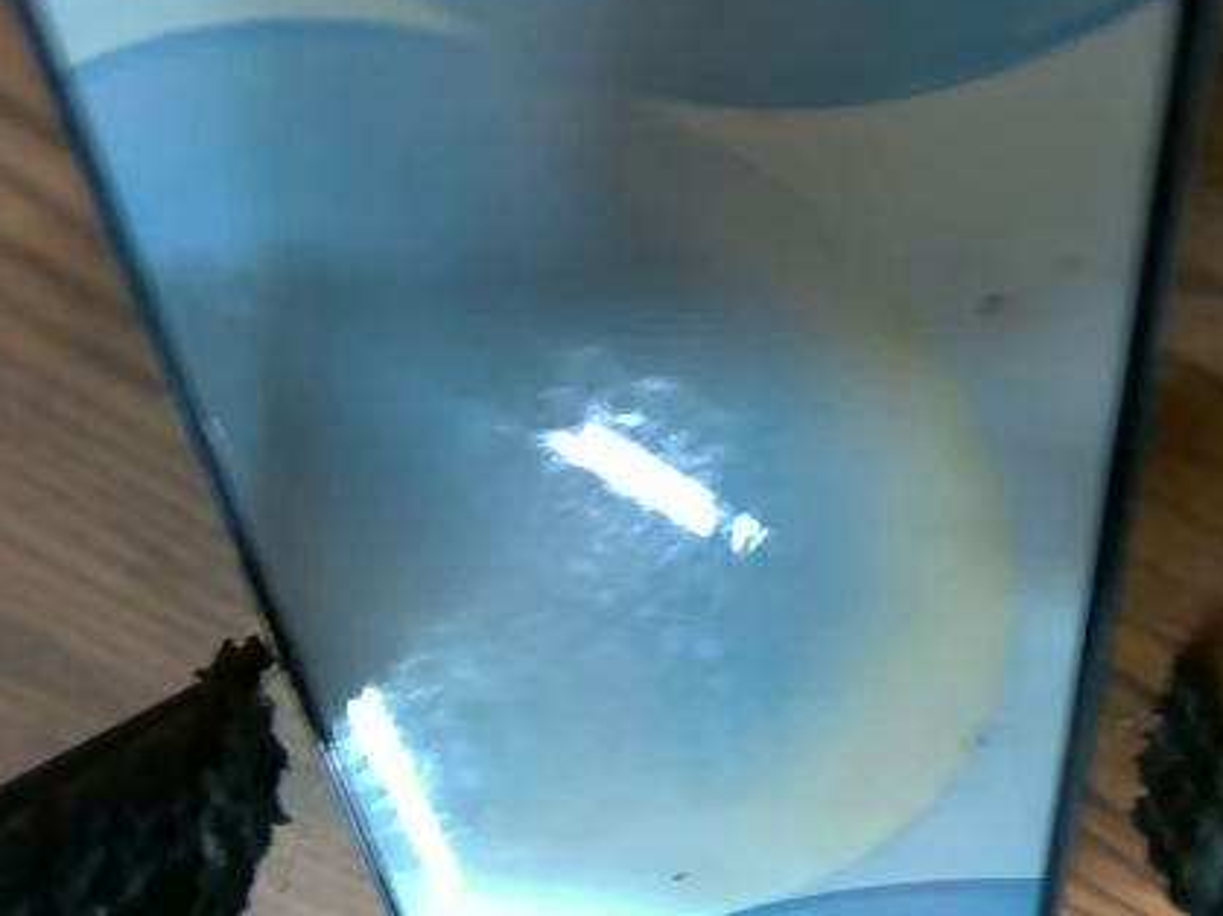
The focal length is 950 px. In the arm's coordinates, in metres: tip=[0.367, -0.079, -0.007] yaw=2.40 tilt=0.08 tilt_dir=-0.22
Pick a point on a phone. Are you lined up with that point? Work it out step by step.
Phone: at (669, 392)
Spot straight below the gripper: (717, 727)
Gap right in the image ≈ -0.003 m
Gap up in the image ≈ 0.040 m
Image right, in the arm's axes = (cos(yaw), sin(yaw)) = (cos(2.40), sin(2.40)) = (-0.737, 0.675)
Image up, in the arm's axes = (-sin(yaw), cos(yaw)) = (-0.675, -0.737)
Move = gap right × image right + gap up × image up = -0.003 × (-0.737, 0.675) + 0.040 × (-0.675, -0.737) = (-0.025, -0.032) m
New position = tip + move = (0.367, -0.079) + (-0.025, -0.032) = (0.342, -0.111) m
Distance to move = √((-0.025)² + (-0.032)²) = 0.041 m
Lined up (within 0.02 m)? 0.041 ≥ 0.02, so no
